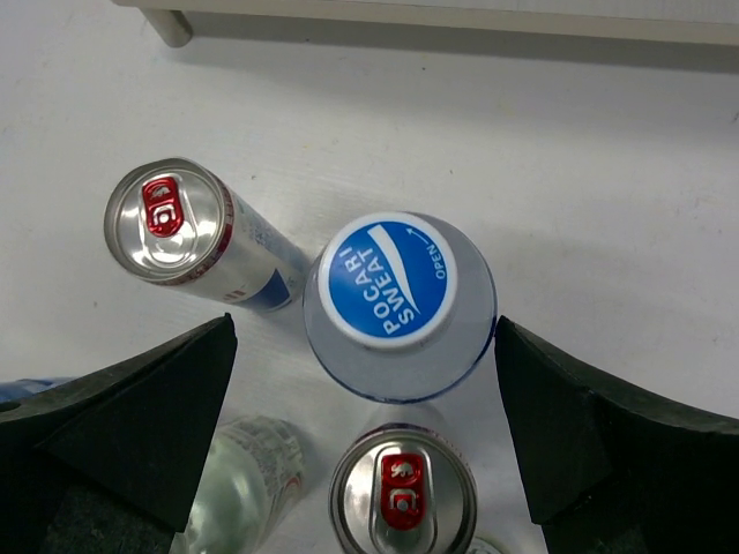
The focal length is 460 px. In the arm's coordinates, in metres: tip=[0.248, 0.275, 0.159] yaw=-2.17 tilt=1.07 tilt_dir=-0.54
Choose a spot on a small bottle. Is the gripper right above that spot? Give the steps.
Small bottle: pixel (401, 302)
Going straight down, the gripper lands at: (362, 330)
Gap right in the image ≈ 0.017 m
Gap up in the image ≈ 0.002 m
Image right, in the arm's axes = (cos(yaw), sin(yaw)) = (cos(-2.17), sin(-2.17)) = (-0.564, -0.826)
Image up, in the arm's axes = (-sin(yaw), cos(yaw)) = (0.826, -0.564)
Move = gap right × image right + gap up × image up = 0.017 × (-0.564, -0.826) + 0.002 × (0.826, -0.564) = (-0.008, -0.015) m
New position = tip + move = (0.248, 0.275) + (-0.008, -0.015) = (0.240, 0.260) m
Length of the move = √((-0.008)² + (-0.015)²) = 0.017 m
Lined up (within 0.02 m)? 0.017 < 0.02, so yes
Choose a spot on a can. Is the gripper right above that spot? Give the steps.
Can: pixel (180, 231)
Going straight down, the gripper lands at: (362, 330)
Gap right in the image ≈ -0.075 m
Gap up in the image ≈ 0.040 m
Image right, in the arm's axes = (cos(yaw), sin(yaw)) = (cos(-2.17), sin(-2.17)) = (-0.564, -0.826)
Image up, in the arm's axes = (-sin(yaw), cos(yaw)) = (0.826, -0.564)
Move = gap right × image right + gap up × image up = -0.075 × (-0.564, -0.826) + 0.040 × (0.826, -0.564) = (0.075, 0.039) m
New position = tip + move = (0.248, 0.275) + (0.075, 0.039) = (0.323, 0.314) m
Length of the move = √(0.075² + 0.039²) = 0.085 m
Lined up (within 0.02 m)? 0.085 ≥ 0.02, so no
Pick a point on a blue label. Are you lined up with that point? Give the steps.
Blue label: pixel (388, 276)
Going straight down, the gripper lands at: (362, 330)
Gap right in the image ≈ 0.014 m
Gap up in the image ≈ 0.007 m
Image right, in the arm's axes = (cos(yaw), sin(yaw)) = (cos(-2.17), sin(-2.17)) = (-0.564, -0.826)
Image up, in the arm's axes = (-sin(yaw), cos(yaw)) = (0.826, -0.564)
Move = gap right × image right + gap up × image up = 0.014 × (-0.564, -0.826) + 0.007 × (0.826, -0.564) = (-0.002, -0.016) m
New position = tip + move = (0.248, 0.275) + (-0.002, -0.016) = (0.246, 0.259) m
Length of the move = √((-0.002)² + (-0.016)²) = 0.016 m
Lined up (within 0.02 m)? 0.016 < 0.02, so yes
